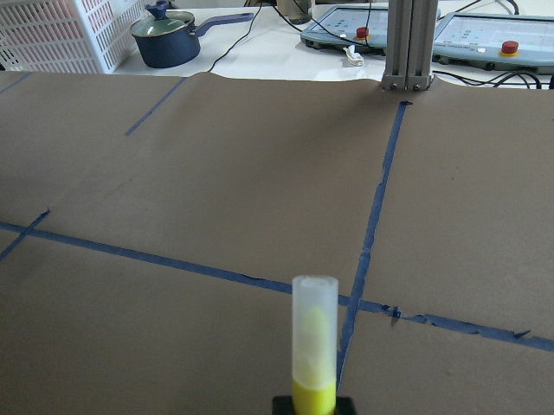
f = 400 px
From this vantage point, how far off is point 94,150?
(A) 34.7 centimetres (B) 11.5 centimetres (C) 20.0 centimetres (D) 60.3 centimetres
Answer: (D) 60.3 centimetres
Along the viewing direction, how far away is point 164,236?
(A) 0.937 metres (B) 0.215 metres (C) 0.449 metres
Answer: (C) 0.449 metres
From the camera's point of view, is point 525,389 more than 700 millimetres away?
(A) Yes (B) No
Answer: (B) No
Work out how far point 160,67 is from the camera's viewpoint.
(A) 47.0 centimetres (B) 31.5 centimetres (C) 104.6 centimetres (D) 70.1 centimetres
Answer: (C) 104.6 centimetres
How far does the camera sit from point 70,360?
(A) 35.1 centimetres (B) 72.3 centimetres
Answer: (A) 35.1 centimetres
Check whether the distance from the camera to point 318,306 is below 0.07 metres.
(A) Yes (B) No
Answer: (B) No
